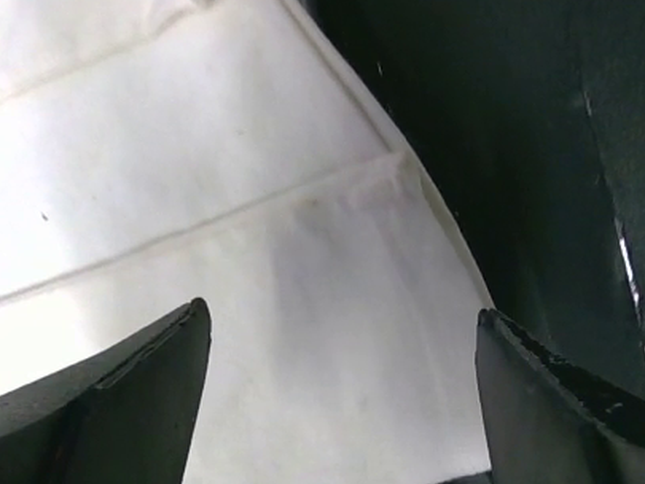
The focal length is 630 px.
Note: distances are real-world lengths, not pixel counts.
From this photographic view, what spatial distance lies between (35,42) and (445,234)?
0.15 meters

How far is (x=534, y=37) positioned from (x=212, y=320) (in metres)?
0.13

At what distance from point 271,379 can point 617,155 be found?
121mm

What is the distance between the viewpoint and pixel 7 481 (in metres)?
0.07

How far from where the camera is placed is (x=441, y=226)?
0.18 meters

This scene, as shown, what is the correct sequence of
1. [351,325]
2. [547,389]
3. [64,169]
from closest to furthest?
1. [547,389]
2. [351,325]
3. [64,169]

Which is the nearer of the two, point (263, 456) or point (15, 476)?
point (15, 476)

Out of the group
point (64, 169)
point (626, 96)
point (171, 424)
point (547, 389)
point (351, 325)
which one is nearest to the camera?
point (547, 389)

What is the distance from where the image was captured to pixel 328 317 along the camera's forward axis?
190mm

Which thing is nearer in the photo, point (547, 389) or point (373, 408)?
point (547, 389)

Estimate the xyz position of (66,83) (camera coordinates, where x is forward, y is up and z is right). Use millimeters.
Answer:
(206, 51, -82)

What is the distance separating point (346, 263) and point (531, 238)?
5.4cm

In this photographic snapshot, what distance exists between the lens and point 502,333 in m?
0.12

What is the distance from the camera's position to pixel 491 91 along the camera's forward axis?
16.9 cm

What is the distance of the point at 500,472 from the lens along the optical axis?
4.74 inches

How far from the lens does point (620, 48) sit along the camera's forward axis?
0.16 m

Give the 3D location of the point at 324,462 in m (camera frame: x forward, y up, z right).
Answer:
(0.196, -0.070, 0.001)

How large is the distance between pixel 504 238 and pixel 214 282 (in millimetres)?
90

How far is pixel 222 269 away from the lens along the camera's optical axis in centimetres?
19.8

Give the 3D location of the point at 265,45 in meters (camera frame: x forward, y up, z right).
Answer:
(0.187, 0.058, -0.017)

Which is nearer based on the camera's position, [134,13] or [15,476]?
[15,476]

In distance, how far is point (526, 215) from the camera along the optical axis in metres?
0.17

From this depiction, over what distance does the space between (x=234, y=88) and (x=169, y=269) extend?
6.1cm
